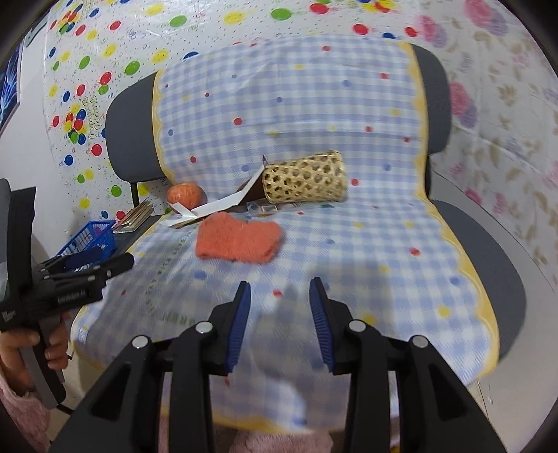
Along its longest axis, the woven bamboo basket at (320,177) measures 13.7 cm.
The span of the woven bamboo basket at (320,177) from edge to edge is 7.4 cm.
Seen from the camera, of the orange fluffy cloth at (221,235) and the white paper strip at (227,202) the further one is the white paper strip.
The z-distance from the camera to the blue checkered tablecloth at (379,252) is 26.2 cm.
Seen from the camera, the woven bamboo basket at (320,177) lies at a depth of 33.5 cm.
